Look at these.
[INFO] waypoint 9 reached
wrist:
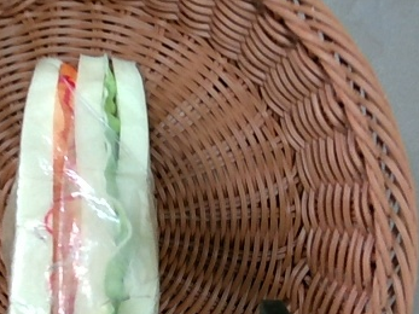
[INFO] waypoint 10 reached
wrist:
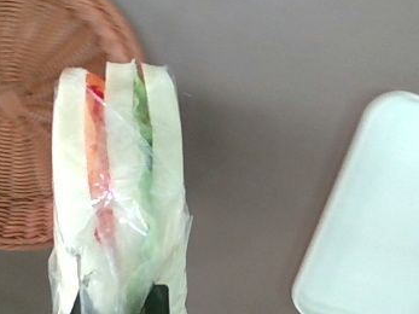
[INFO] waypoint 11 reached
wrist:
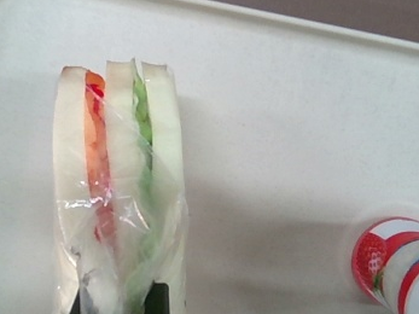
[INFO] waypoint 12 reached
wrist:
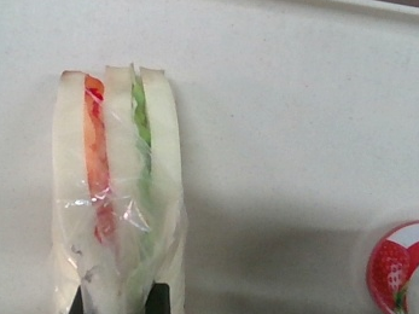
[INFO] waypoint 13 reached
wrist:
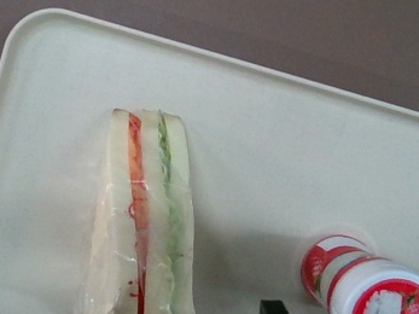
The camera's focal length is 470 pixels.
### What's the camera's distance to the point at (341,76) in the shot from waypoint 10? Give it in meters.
0.476

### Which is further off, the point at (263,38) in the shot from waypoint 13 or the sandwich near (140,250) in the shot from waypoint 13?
point at (263,38) in the shot from waypoint 13

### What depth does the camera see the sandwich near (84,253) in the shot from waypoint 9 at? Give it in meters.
0.150

